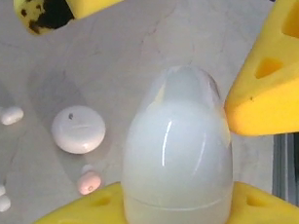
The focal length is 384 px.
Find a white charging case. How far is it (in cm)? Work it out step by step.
Location: (79, 129)
Endpoints: (52, 129), (104, 129)
Span in the image = 104 - 52 = 52 px
True span: about 4.7 cm
Distance = focal length * true span / span in the image = 384 * 4.7 / 52 = 34.7 cm
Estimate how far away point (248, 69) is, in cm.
9.0
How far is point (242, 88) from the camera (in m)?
0.09
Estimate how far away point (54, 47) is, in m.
0.45
